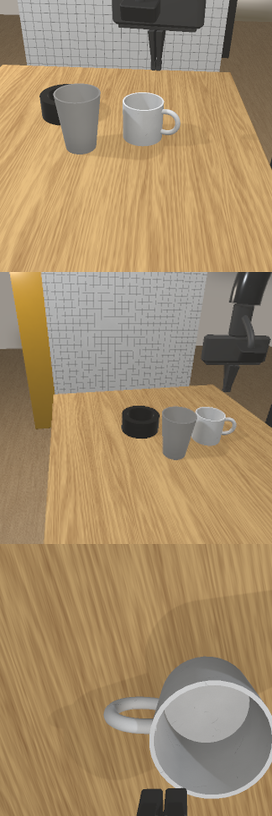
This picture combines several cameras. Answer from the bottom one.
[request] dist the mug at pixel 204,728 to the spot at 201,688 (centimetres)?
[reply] 3.7
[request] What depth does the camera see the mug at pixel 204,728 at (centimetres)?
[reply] 26.7
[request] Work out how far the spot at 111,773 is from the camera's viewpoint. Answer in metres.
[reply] 0.297
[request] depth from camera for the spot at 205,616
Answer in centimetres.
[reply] 24.6
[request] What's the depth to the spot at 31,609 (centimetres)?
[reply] 27.0
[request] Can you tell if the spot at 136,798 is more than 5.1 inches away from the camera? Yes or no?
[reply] Yes.
